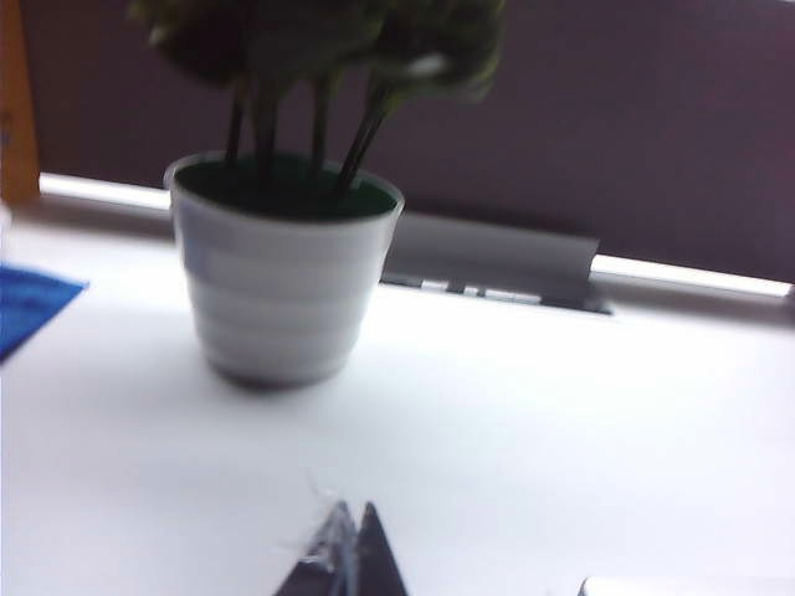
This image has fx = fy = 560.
The off-center distance of the plant pot at (280, 286) from the gripper centerline is 0.07 m left.
Only counting the approach direction, the blue cloth at (34, 297) is forward of the fingertip plane by 0.32 m.
Only counting the approach direction, the plant pot at (280, 286) is forward of the fingertip plane by 0.24 m.
